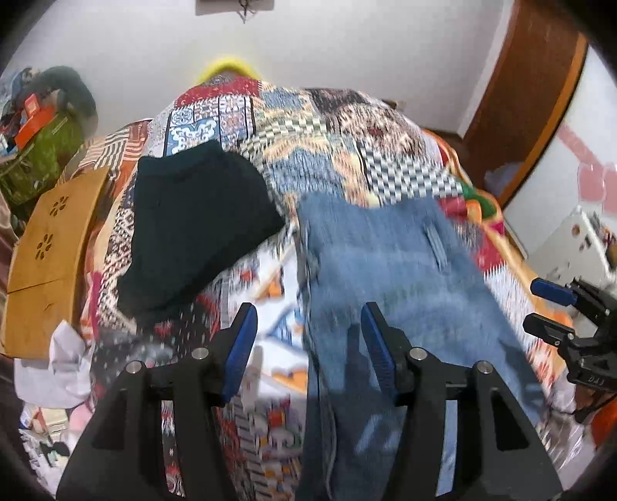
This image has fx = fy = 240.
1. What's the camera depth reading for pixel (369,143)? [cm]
Roughly 46.8 centimeters.
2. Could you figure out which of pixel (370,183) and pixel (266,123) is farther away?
Pixel (266,123).
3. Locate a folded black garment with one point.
(196,227)
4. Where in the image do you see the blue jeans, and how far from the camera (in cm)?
(390,278), 16.6 centimeters
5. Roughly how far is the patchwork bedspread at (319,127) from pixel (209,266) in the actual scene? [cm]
Roughly 37.5 centimeters.
